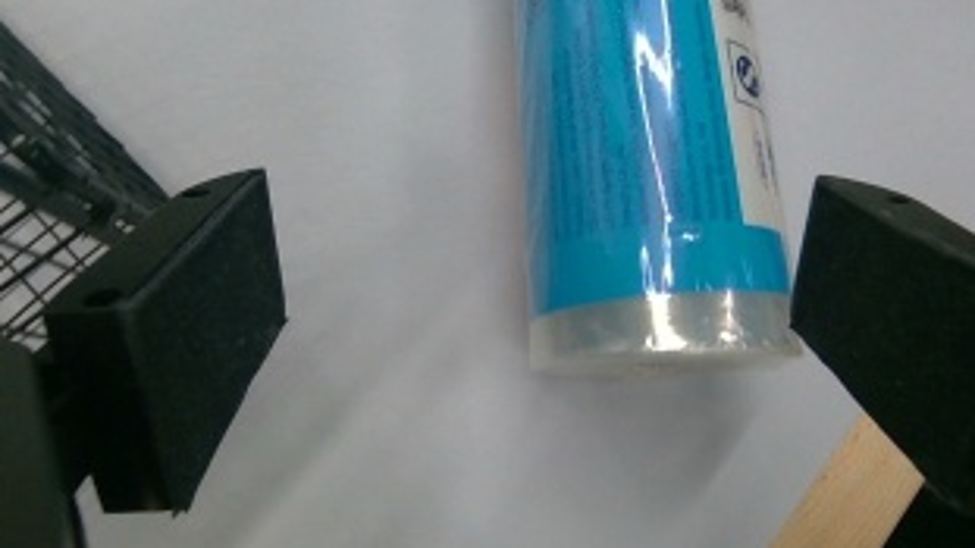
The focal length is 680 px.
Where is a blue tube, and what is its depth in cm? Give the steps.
Pixel: (644, 104)
Edge pixels: (525, 112), (763, 104)
Apparent size = √((763 - 525)² + (112 - 104)²) = 238 px
Actual size ≈ 5.4 cm
Distance from the camera = focal length × actual size / apparent size = 680 × 5.4 / 238 = 15.4 cm
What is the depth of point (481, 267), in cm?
19.4
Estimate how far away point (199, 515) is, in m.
0.173
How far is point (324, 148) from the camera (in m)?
0.200
